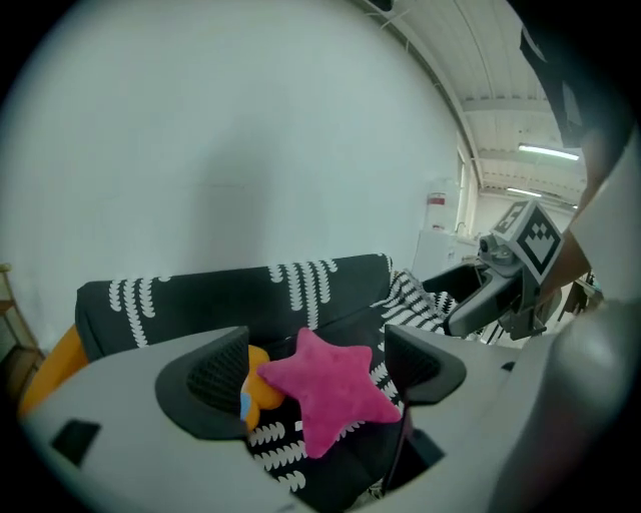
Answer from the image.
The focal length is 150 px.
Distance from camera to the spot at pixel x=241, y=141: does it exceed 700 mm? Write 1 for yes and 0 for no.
0
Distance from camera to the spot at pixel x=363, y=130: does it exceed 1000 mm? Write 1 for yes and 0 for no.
0
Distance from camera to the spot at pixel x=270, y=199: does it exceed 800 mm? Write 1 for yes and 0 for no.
0
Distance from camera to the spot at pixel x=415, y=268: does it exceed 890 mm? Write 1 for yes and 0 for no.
1
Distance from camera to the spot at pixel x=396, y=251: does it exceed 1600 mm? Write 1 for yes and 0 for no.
0
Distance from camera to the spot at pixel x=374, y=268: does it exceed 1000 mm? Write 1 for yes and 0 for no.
0
